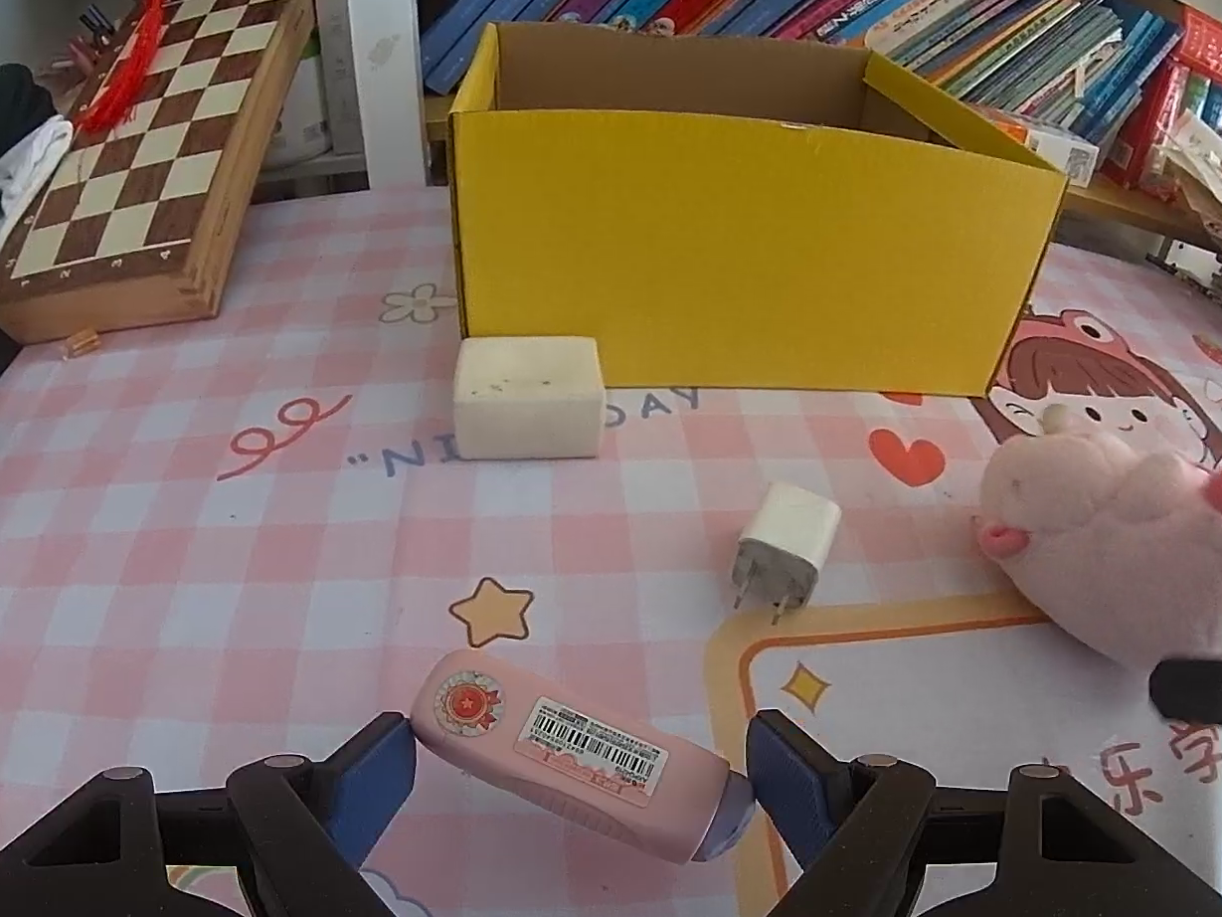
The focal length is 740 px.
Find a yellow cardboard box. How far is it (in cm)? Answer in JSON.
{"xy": [743, 258], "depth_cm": 25.1}
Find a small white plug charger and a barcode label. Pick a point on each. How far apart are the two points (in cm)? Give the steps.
Small white plug charger: pixel (783, 541), depth ≈ 21.4 cm
Barcode label: pixel (584, 757), depth ≈ 13.9 cm
Offset across the image ≈ 7.2 cm
Depth offset = 21.4 - 13.9 = 7.5 cm
Distance = √(offset across the image² + depth offset²) = √(7.2² + 7.5²) = 10.4 cm
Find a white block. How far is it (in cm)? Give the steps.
Pixel: (529, 397)
Edge pixels: (452, 398), (606, 398)
Apparent span = 606 - 452 = 154 px
Actual span ≈ 5.3 cm
Depth = focal length · actual span / apparent span = 740 · 5.3 / 154 = 25.5 cm
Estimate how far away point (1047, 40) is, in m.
0.406
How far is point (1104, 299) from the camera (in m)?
0.402
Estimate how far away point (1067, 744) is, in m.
0.194
